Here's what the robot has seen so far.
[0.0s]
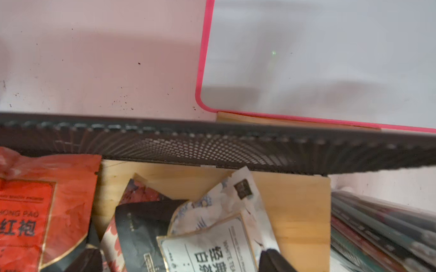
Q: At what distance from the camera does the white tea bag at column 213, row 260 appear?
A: Depth: 4.5 inches.
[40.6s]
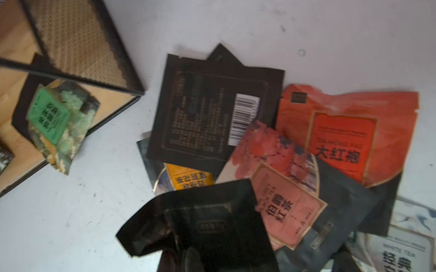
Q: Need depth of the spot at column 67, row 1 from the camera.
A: Its depth is about 7.1 inches.
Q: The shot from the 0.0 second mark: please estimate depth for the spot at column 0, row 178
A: 4.0 inches from the camera.
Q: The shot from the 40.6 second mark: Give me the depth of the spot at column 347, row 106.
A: Around 6.2 inches.
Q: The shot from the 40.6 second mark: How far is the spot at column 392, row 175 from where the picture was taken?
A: Depth: 6.0 inches.
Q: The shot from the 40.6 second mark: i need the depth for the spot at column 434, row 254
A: I'd estimate 6.4 inches.
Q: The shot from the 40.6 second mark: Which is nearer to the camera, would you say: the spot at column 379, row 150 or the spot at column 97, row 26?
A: The spot at column 379, row 150 is in front.
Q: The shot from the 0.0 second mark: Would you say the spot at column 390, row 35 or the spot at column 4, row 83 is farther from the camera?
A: The spot at column 4, row 83, I'd say.
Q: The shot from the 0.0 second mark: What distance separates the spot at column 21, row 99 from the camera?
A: 11.1 inches.
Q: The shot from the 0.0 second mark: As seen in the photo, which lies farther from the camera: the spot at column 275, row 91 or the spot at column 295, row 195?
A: The spot at column 275, row 91 is farther.
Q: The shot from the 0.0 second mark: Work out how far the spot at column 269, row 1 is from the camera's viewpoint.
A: It's roughly 6.1 inches from the lens.
